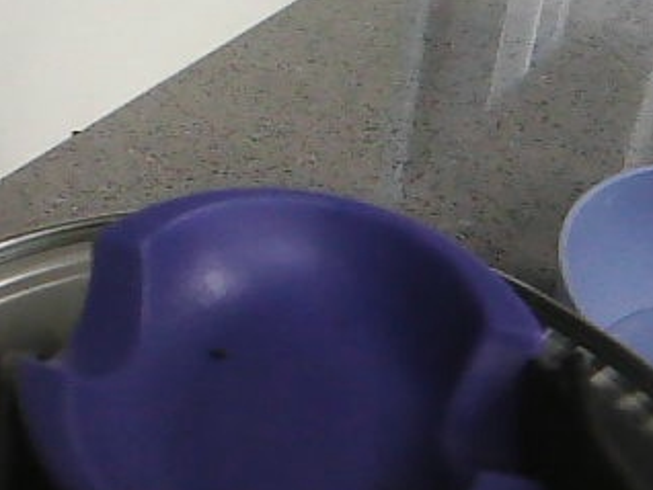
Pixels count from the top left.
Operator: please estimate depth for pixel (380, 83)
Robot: 21.3 in
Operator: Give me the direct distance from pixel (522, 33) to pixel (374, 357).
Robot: 20.1 in
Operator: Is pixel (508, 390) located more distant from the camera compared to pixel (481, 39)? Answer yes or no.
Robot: no
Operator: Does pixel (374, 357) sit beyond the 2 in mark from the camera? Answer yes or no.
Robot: yes
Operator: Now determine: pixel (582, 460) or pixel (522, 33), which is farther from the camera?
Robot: pixel (522, 33)
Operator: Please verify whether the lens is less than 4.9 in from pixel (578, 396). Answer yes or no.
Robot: yes
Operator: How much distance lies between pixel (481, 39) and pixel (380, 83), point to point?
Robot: 3.3 in
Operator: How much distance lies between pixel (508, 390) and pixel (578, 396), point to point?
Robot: 0.4 in
